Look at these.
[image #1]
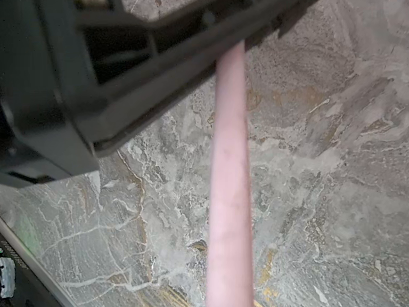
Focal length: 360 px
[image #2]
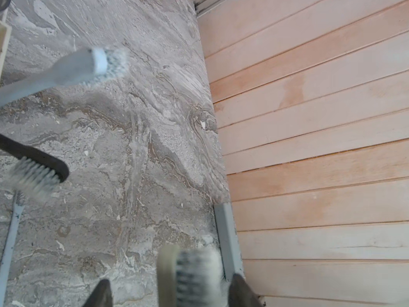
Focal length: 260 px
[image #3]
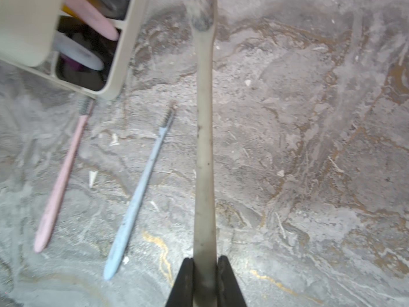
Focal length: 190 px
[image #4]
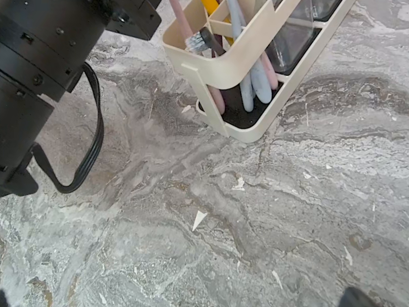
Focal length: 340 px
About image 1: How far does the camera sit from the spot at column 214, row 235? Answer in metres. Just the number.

0.095

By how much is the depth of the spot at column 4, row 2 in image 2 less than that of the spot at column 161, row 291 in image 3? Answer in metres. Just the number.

0.068

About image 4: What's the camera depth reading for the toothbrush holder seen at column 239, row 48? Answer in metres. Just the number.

0.274

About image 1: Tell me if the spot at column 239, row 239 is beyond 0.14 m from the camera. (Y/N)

N

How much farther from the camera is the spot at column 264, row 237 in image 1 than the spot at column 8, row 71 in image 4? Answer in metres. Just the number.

0.080

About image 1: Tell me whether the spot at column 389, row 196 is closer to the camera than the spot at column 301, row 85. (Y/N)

Y

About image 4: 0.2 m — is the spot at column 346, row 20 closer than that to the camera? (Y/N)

N

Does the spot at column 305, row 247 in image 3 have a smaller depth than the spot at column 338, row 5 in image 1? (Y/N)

Y

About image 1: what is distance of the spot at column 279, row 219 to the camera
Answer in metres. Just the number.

0.237

